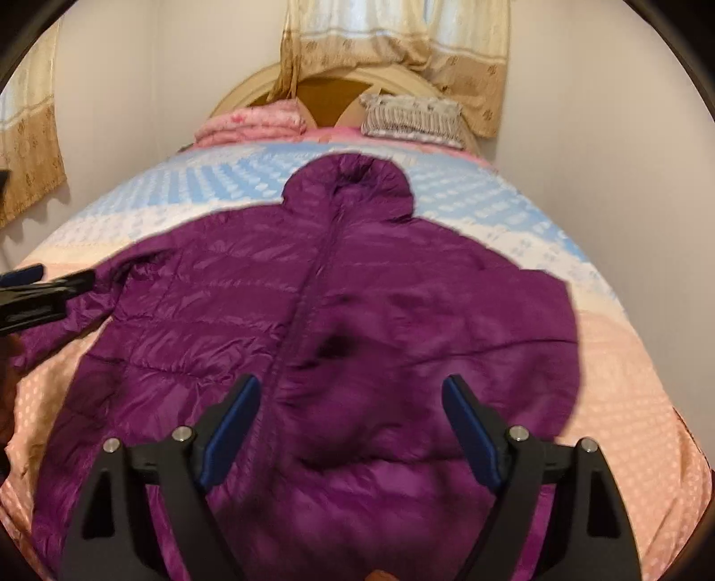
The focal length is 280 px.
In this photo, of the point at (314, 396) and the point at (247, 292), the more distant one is the point at (247, 292).
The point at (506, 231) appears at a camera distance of 0.45m.
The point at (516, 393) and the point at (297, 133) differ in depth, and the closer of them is the point at (516, 393).
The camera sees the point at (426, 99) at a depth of 1.22m.
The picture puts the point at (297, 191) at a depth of 0.43m.
